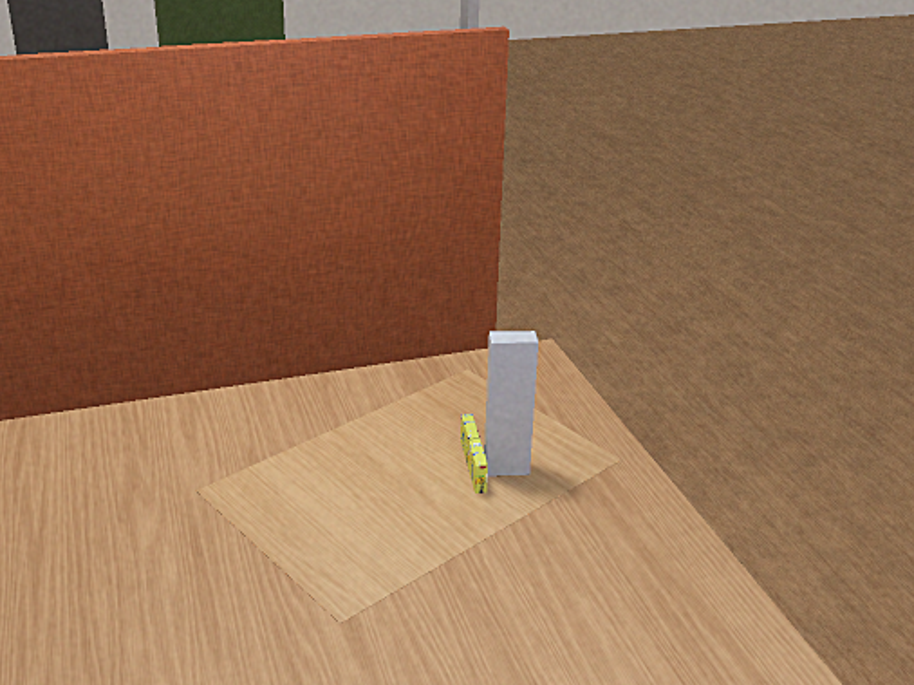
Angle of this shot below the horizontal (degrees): 29
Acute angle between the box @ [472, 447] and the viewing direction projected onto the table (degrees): 10
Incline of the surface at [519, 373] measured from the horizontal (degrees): 90
